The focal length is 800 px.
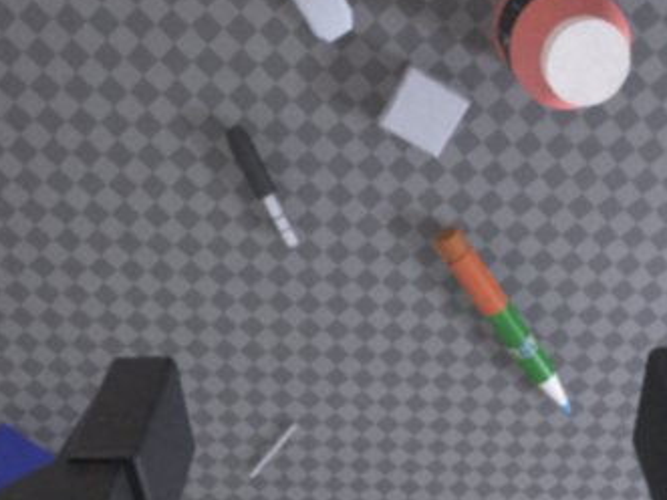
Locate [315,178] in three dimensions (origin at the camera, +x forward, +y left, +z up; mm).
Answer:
(417, 9, 36)

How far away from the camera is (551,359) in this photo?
449 mm

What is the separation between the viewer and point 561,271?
0.428m

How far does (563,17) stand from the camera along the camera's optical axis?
301 millimetres

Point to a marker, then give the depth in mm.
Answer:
(498, 311), 422 mm

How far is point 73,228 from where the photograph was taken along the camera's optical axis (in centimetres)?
43.6

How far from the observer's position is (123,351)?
46.3 centimetres

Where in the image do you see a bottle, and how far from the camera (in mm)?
(563, 41), 288 mm

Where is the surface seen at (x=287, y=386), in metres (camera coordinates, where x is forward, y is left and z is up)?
(0.466, 0.027, -0.080)

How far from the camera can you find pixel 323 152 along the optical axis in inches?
16.20

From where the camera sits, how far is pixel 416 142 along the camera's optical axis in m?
0.389

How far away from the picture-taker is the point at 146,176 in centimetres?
42.3

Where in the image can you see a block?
[424, 109]
